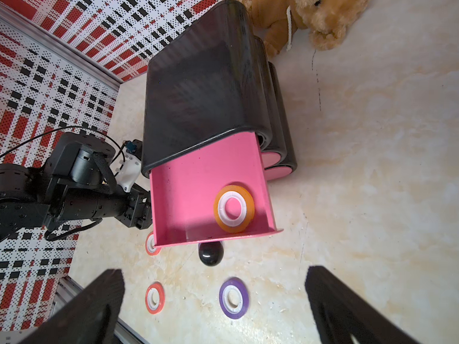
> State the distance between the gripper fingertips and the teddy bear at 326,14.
414 mm
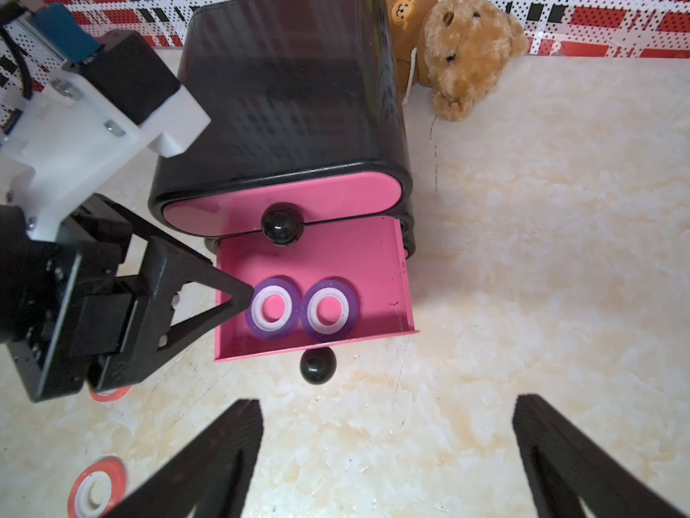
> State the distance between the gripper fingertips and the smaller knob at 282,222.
151 mm
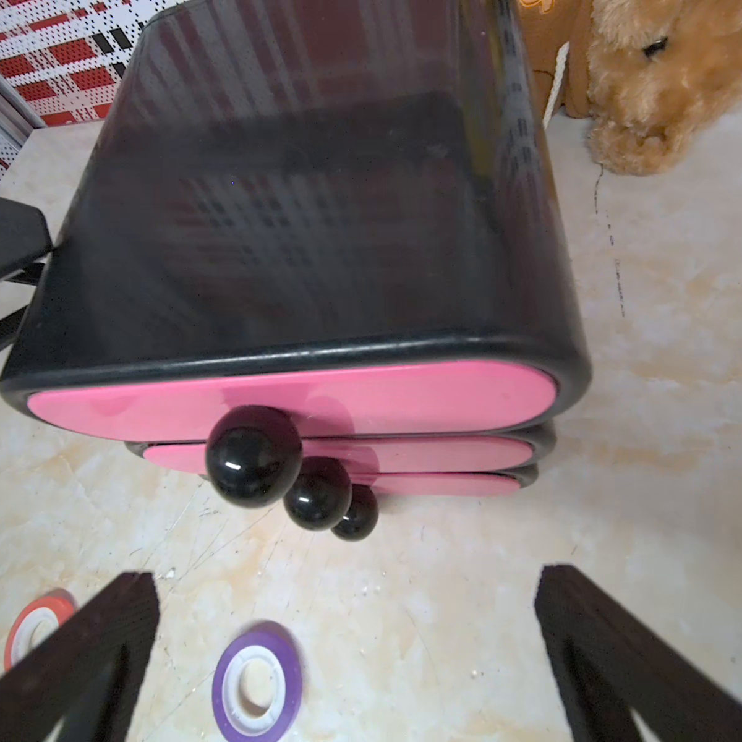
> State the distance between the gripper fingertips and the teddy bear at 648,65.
354 mm
